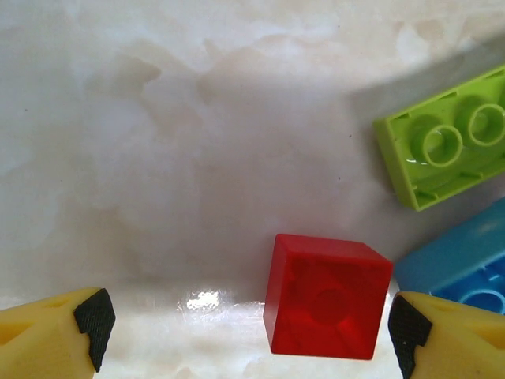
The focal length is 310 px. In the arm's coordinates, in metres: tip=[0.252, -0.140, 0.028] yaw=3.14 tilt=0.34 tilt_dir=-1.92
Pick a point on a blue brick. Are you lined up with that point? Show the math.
Blue brick: pixel (458, 260)
Where the gripper would land: (243, 281)
Gap right in the picture: about 0.063 m
Gap up in the picture: about 0.014 m
Picture right, in the arm's axes = (cos(yaw), sin(yaw)) = (cos(3.14), sin(3.14)) = (-1.000, 0.002)
Picture up, in the arm's axes = (-sin(yaw), cos(yaw)) = (-0.002, -1.000)
Move = gap right * picture right + gap up * picture up = 0.063 * (-1.000, 0.002) + 0.014 * (-0.002, -1.000) = (-0.063, -0.014) m
Target = tip + move = (0.252, -0.140) + (-0.063, -0.014) = (0.189, -0.154) m
Length of the move = sqrt((-0.063)^2 + (-0.014)^2) = 0.065 m
Lined up (within 0.02 m)? 0.065 >= 0.02, so no
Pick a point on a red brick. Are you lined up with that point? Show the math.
Red brick: pixel (327, 296)
Where the gripper would land: (243, 281)
Gap right in the picture: about 0.024 m
Gap up in the picture: about 0.003 m
Picture right, in the arm's axes = (cos(yaw), sin(yaw)) = (cos(3.14), sin(3.14)) = (-1.000, 0.002)
Picture up, in the arm's axes = (-sin(yaw), cos(yaw)) = (-0.002, -1.000)
Move = gap right * picture right + gap up * picture up = 0.024 * (-1.000, 0.002) + 0.003 * (-0.002, -1.000) = (-0.024, -0.003) m
Target = tip + move = (0.252, -0.140) + (-0.024, -0.003) = (0.228, -0.143) m
Length of the move = sqrt((-0.024)^2 + (-0.003)^2) = 0.024 m
Lined up (within 0.02 m)? 0.024 >= 0.02, so no
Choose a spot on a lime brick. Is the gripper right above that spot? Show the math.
Lime brick: pixel (446, 146)
Where the gripper would land: (243, 281)
Gap right in the picture: about 0.065 m
Gap up in the picture: about 0.048 m
Picture right, in the arm's axes = (cos(yaw), sin(yaw)) = (cos(3.14), sin(3.14)) = (-1.000, 0.002)
Picture up, in the arm's axes = (-sin(yaw), cos(yaw)) = (-0.002, -1.000)
Move = gap right * picture right + gap up * picture up = 0.065 * (-1.000, 0.002) + 0.048 * (-0.002, -1.000) = (-0.065, -0.048) m
Target = tip + move = (0.252, -0.140) + (-0.065, -0.048) = (0.187, -0.188) m
Length of the move = sqrt((-0.065)^2 + (-0.048)^2) = 0.081 m
Lined up (within 0.02 m)? 0.081 >= 0.02, so no
